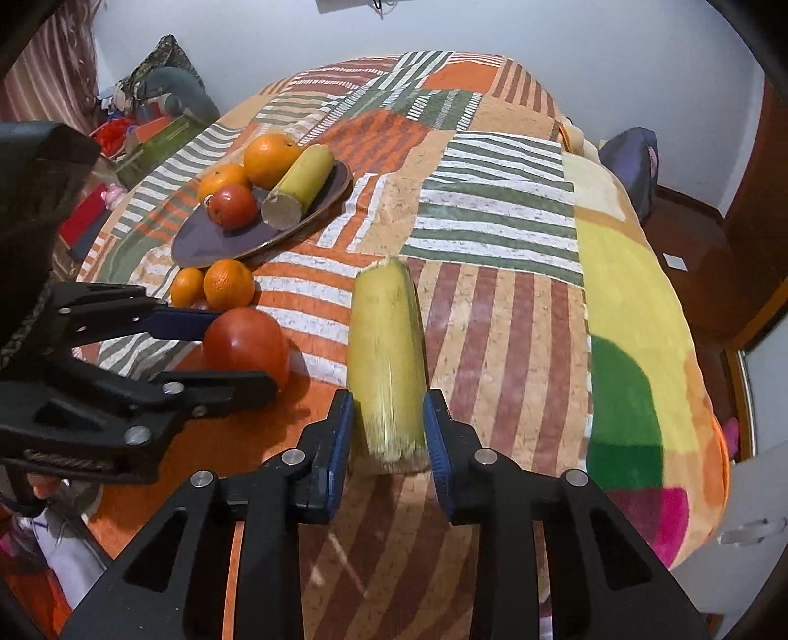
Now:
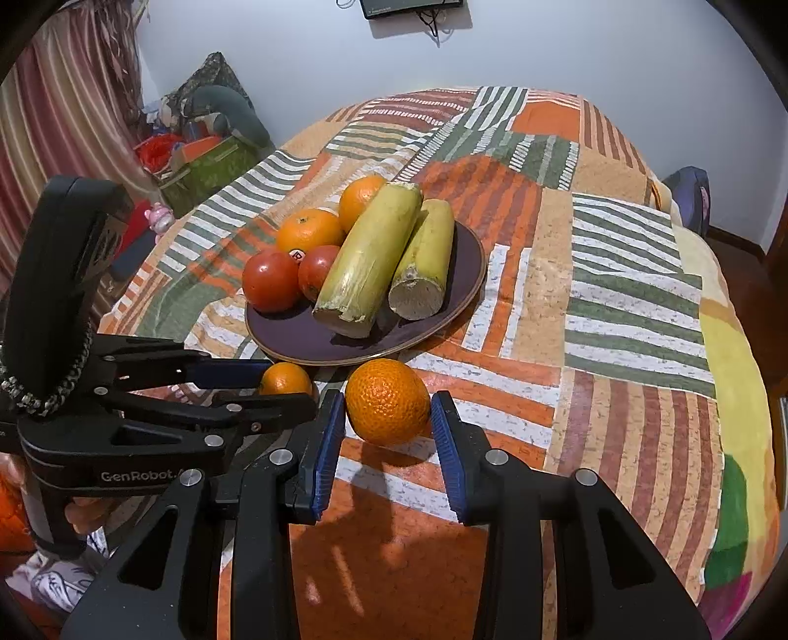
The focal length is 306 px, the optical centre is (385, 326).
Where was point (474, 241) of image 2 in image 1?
[345, 172]
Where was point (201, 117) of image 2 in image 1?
[154, 99]
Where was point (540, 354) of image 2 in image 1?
[380, 247]
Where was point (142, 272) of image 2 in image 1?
[99, 240]
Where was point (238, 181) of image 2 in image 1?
[178, 153]
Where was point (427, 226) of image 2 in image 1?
[298, 161]
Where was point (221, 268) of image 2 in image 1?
[161, 224]
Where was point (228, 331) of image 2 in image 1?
[161, 265]
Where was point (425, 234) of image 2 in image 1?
[294, 167]
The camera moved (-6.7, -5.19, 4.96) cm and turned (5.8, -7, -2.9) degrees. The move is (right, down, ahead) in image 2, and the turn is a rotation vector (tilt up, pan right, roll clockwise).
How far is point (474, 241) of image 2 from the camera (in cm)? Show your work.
In image 1: (345, 172)
Lens distortion: too large to triangulate
Depth by eye ≈ 22.3 cm
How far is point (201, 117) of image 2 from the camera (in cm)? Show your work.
In image 1: (154, 99)
Lens distortion: too large to triangulate
Depth by eye ≈ 108.4 cm
